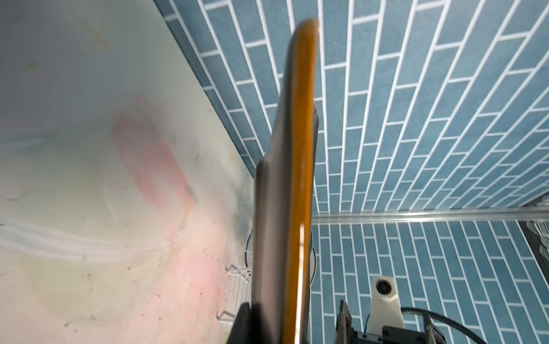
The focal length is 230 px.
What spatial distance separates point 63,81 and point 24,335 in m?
0.178

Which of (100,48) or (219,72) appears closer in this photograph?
(100,48)

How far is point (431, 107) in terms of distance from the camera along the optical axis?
466mm

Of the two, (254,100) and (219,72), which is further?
(254,100)

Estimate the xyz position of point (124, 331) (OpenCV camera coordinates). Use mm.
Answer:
(-152, 150, 223)

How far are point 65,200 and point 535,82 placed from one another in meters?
0.668

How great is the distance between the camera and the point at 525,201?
0.760 metres

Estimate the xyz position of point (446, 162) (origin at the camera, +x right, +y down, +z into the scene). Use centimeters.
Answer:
(44.0, -2.1, 61.4)

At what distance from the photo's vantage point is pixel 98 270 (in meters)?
0.202

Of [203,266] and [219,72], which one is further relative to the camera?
[219,72]

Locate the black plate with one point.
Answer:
(300, 166)

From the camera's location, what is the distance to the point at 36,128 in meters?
0.165

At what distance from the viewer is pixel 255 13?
13.40 inches

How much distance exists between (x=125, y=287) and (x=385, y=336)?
0.319 meters

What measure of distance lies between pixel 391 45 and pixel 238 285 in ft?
1.696

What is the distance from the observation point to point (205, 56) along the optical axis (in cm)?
39.9

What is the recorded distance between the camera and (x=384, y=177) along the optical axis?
69.0 centimetres

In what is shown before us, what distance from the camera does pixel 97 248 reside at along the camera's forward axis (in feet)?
0.663
